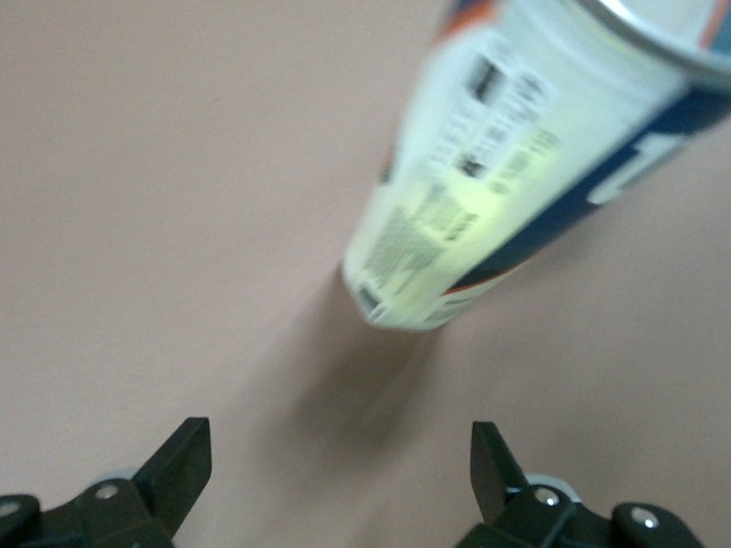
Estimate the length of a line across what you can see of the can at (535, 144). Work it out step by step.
Real size ≈ 6.8 cm
Endpoints: (447, 23), (587, 215)
Size in the image = √((587 − 447)² + (215 − 23)²) = 238 px
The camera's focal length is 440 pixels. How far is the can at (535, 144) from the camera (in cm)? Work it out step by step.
Distance from the camera = focal length × real size ÷ size in the image = 440 × 6.8 ÷ 238 = 12.6 cm
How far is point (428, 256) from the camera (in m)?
0.169
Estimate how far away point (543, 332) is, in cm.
28.5
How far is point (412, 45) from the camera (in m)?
0.351
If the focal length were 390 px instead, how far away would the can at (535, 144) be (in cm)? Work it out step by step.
Distance from the camera = focal length × real size ÷ size in the image = 390 × 6.8 ÷ 238 = 11.1 cm
